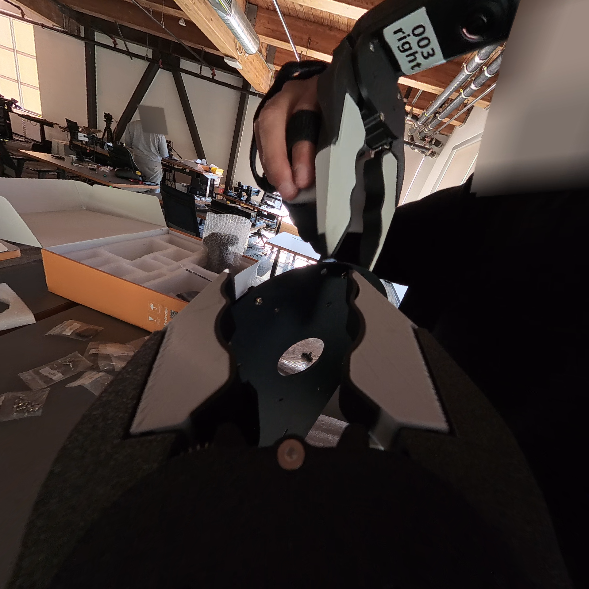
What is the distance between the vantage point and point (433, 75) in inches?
139.20

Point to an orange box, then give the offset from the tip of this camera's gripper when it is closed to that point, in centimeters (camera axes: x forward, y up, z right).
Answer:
(105, 286), offset (27.8, -0.1, -32.9)

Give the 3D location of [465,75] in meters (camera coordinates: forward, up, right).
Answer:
(2.652, 2.349, 1.832)

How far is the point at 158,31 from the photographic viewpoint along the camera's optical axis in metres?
4.548

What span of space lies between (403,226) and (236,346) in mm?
326

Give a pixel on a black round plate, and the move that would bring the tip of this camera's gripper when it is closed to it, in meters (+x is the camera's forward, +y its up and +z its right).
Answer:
[286,318], offset (0.001, -0.030, -0.005)

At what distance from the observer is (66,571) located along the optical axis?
0.125 ft

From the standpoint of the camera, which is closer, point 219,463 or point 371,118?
point 219,463

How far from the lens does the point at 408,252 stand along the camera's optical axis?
367 mm

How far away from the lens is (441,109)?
4.009 m

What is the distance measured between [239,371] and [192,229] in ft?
8.114

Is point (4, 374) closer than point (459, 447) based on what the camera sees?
No

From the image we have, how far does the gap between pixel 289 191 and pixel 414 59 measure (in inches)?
5.03

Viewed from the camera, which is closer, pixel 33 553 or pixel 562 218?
pixel 33 553

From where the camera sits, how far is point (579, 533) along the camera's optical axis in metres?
0.156

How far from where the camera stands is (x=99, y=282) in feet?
1.409

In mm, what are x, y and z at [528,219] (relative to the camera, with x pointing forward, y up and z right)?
(247, 75, 234)

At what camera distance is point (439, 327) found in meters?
0.320

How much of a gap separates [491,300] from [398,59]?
0.234 m
